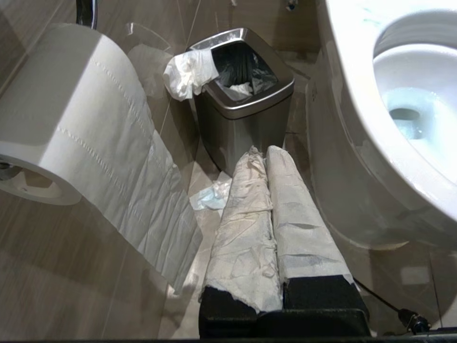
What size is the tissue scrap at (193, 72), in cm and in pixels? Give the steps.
True span ≈ 10.7 cm
Edge pixels: (164, 83), (214, 66)
Span in the image = √((214 − 164)² + (83 − 66)²) = 53 px
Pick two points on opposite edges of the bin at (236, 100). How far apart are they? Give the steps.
True span ≈ 22.3 cm
Edge pixels: (196, 108), (293, 91)
Span in the image = √((293 − 196)² + (108 − 91)²) = 98 px
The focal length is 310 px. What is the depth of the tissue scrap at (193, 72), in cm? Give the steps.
Depth = focal length × true span ÷ span in the image = 310 × 10.7 ÷ 53 = 62.6 cm
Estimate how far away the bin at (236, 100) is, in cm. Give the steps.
Depth = focal length × true span ÷ span in the image = 310 × 22.3 ÷ 98 = 70.5 cm
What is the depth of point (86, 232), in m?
0.383
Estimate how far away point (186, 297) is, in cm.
72.7
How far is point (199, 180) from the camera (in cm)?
89.2
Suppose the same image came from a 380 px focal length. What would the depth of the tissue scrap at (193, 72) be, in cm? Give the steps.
Depth = focal length × true span ÷ span in the image = 380 × 10.7 ÷ 53 = 76.7 cm
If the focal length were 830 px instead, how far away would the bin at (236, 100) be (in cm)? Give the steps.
Depth = focal length × true span ÷ span in the image = 830 × 22.3 ÷ 98 = 188.9 cm
